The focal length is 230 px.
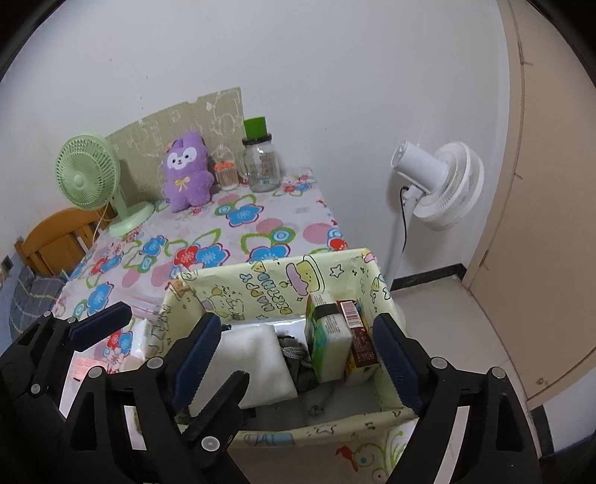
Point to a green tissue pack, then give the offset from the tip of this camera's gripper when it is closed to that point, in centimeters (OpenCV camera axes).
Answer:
(328, 346), offset (2.3, 3.2, 3.2)

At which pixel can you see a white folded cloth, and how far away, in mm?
(257,357), 169 mm

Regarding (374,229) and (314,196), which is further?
(374,229)

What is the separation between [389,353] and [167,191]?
2.063 feet

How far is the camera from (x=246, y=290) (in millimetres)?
219

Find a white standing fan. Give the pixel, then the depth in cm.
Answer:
(435,186), 53.5 cm

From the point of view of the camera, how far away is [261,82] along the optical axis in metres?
0.487

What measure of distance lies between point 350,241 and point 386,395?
75.5cm

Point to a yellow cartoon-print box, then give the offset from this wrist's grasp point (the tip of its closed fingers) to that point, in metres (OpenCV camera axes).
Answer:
(260, 283), offset (-0.035, -0.010, 0.087)

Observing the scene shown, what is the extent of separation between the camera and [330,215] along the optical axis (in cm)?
44.2

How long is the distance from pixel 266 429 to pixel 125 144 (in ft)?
2.639

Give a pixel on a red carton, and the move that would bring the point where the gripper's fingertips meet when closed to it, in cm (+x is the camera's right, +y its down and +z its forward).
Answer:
(359, 343), offset (5.1, 3.6, 4.6)

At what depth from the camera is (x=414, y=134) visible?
2.016ft

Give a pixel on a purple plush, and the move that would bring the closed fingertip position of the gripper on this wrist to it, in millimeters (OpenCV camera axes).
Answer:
[186, 171], offset (-281, -251, 384)

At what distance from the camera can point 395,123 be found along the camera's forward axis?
0.591m

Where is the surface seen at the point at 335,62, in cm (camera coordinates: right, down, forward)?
(10.8, -53.5, 46.2)

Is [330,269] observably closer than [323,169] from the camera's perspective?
Yes

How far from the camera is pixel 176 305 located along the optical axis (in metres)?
0.192

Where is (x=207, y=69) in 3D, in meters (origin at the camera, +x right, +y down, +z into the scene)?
(-0.241, -0.506, 0.434)

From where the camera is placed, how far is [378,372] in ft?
0.550

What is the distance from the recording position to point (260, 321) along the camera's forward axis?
9.80 inches

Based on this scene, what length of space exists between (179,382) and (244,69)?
0.678m

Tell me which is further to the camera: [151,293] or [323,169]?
[323,169]
